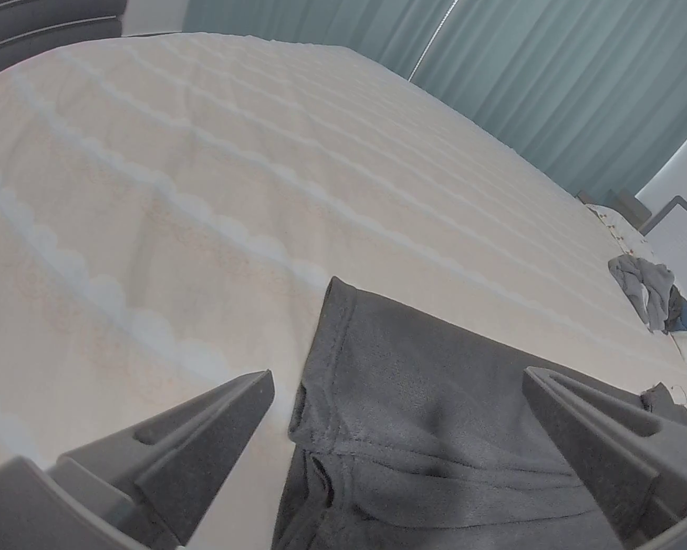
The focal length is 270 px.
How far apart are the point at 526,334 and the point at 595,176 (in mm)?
1814

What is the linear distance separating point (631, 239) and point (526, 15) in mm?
1231

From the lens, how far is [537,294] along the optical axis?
0.868ft

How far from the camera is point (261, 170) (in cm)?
21.0

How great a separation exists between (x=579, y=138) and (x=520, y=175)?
3.358 feet

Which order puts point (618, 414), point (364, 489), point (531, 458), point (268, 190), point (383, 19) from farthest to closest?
point (383, 19)
point (268, 190)
point (531, 458)
point (364, 489)
point (618, 414)

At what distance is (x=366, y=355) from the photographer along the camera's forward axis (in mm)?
141

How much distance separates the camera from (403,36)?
1063 millimetres

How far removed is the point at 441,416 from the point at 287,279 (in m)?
0.115

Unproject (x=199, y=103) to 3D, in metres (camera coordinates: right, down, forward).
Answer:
(-0.155, -0.167, 0.236)

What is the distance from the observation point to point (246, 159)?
21.2 centimetres

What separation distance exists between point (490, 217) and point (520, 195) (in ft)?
0.867

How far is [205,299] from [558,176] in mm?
1884

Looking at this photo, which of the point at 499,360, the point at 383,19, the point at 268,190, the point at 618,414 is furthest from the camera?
the point at 383,19

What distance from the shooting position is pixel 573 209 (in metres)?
0.777

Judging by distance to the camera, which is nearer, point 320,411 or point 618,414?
point 618,414

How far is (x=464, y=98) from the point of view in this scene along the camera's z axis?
1.180 metres

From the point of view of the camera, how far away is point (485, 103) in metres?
1.160

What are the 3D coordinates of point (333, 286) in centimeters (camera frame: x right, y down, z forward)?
(-0.6, 0.7, 16.2)

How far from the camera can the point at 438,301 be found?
19.9 cm

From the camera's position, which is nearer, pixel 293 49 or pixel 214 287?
pixel 214 287

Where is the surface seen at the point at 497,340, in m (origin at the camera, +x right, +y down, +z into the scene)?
(0.122, 0.056, 0.196)

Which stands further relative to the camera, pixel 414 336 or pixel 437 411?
pixel 414 336
